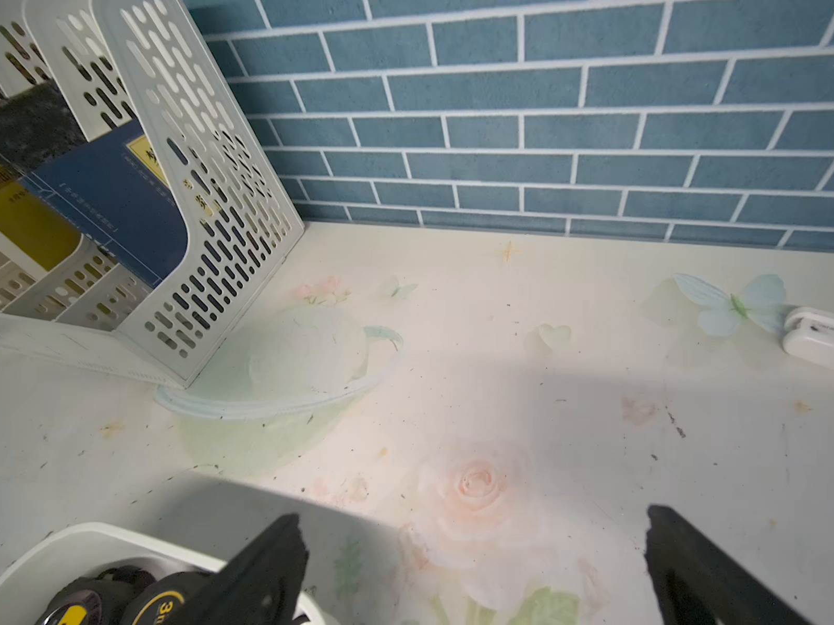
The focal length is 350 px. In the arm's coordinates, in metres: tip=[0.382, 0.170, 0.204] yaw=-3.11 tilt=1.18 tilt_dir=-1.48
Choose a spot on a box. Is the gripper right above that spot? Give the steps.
Box: at (68, 538)
Going straight down, the gripper lands at: (505, 600)
Gap right in the picture ≈ -0.290 m
Gap up in the picture ≈ 0.025 m
Picture right, in the arm's axes = (cos(yaw), sin(yaw)) = (cos(-3.11), sin(-3.11)) = (-1.000, -0.032)
Picture up, in the arm's axes = (-sin(yaw), cos(yaw)) = (0.032, -1.000)
Move = gap right · picture right + gap up · picture up = -0.290 · (-1.000, -0.032) + 0.025 · (0.032, -1.000) = (0.291, -0.016) m
Target = tip + move = (0.382, 0.170) + (0.291, -0.016) = (0.673, 0.154) m
Distance to move = √(0.291² + (-0.016)²) = 0.291 m
Lined up (within 0.02 m)? 0.291 ≥ 0.02, so no
